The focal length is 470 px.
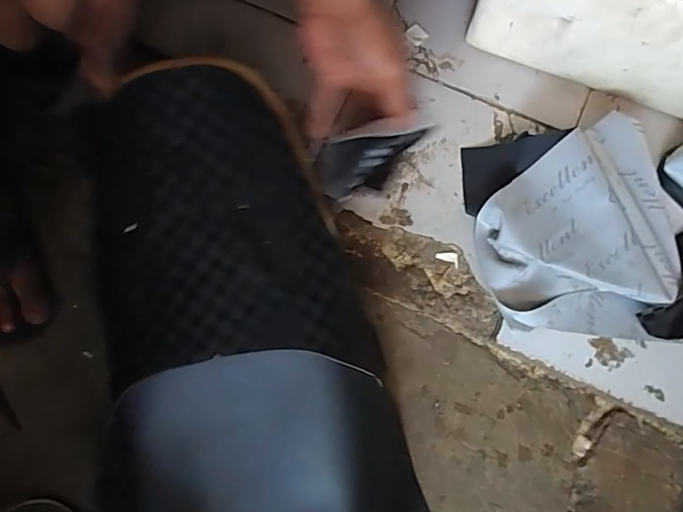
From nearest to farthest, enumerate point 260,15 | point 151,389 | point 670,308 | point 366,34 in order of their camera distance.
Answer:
point 366,34, point 151,389, point 670,308, point 260,15

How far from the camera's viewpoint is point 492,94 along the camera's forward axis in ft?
2.080

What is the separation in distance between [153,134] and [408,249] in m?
0.332

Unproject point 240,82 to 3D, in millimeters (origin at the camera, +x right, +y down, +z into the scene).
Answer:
(-93, -160, 434)

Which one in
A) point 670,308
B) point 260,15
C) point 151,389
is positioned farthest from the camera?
point 260,15

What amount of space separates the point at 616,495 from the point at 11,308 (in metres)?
0.750

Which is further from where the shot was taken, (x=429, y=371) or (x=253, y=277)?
(x=429, y=371)

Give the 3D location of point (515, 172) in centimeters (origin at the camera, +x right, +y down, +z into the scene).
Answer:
(21.8, -10.4, 59.0)

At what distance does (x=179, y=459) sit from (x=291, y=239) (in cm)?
22.8

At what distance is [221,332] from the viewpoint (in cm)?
41.1

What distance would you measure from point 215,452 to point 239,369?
8.5 centimetres

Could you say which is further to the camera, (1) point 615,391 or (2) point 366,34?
(1) point 615,391

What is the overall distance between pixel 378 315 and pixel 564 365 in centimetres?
23.1

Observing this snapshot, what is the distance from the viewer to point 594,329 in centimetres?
57.5

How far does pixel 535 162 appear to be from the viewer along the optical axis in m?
0.579

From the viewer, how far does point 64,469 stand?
0.532 meters

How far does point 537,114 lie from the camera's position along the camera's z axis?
628 millimetres

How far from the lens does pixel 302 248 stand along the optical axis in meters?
0.433

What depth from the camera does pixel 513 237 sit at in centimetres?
56.9

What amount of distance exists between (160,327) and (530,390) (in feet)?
1.424

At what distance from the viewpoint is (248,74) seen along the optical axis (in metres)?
0.438

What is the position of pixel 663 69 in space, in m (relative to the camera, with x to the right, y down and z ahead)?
(0.373, -0.216, 0.545)

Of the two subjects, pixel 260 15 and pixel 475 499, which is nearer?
pixel 475 499
